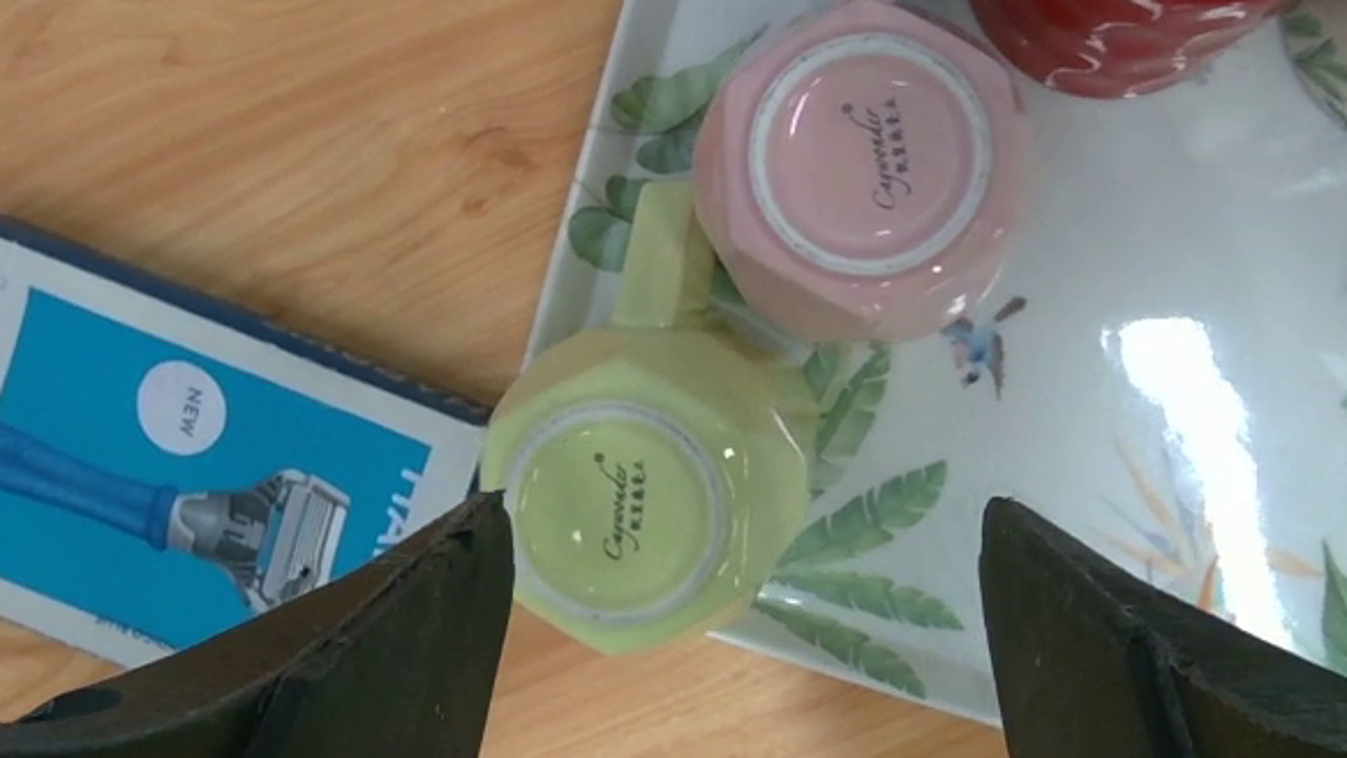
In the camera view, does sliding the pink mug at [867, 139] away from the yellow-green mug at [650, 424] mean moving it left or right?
Right.
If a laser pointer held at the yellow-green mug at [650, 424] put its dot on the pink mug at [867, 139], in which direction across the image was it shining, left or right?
Right.
